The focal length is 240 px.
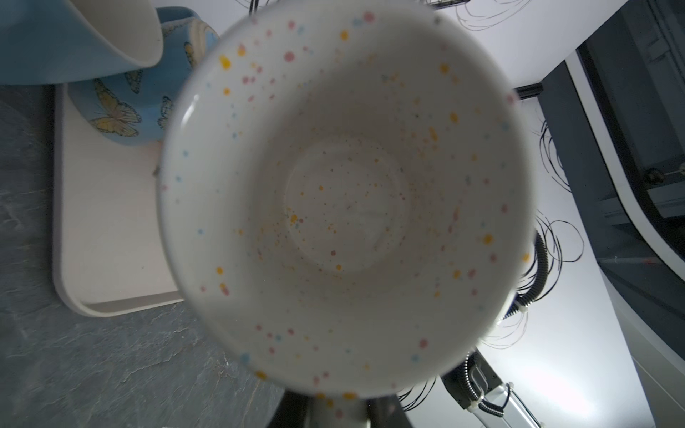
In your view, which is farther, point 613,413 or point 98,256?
point 613,413

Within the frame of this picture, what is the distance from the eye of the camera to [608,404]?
2.155ft

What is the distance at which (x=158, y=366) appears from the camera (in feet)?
0.768

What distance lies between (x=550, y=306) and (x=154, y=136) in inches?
38.54

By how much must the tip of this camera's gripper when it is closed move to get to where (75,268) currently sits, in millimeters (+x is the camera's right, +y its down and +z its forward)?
(-196, -16, 83)

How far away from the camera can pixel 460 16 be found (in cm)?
50.1

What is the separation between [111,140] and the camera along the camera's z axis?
0.227 m

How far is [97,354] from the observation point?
18.4 cm

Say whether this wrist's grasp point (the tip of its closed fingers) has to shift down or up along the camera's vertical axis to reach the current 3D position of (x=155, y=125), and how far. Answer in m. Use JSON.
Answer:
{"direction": "up", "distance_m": 0.131}

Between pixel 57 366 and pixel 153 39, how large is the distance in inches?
8.52

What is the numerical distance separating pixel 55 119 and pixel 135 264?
12.2 cm

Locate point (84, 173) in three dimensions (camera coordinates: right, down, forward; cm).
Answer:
(-21.1, -3.4, 19.7)

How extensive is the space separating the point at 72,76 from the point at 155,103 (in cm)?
6.8

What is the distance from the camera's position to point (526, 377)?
2.222ft

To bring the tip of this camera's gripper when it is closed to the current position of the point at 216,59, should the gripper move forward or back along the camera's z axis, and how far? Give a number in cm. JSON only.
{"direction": "back", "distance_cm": 4.3}

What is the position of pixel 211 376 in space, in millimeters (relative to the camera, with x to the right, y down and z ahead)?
(-166, 190, 307)

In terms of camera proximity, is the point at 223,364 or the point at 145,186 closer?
the point at 145,186

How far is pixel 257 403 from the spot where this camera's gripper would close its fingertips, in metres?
0.422

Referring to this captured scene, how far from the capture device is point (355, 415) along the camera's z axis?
60 mm

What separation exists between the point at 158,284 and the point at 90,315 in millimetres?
77

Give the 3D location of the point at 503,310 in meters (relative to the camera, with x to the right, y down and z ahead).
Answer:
(0.039, 0.021, 0.057)

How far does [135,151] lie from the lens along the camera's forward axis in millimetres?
254

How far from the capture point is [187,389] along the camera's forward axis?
264 millimetres

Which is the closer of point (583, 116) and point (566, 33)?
point (566, 33)

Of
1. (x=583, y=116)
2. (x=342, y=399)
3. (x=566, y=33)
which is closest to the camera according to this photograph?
(x=342, y=399)

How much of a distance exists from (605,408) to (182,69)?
1144 mm

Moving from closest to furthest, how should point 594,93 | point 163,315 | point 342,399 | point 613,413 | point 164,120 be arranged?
point 342,399, point 164,120, point 163,315, point 613,413, point 594,93
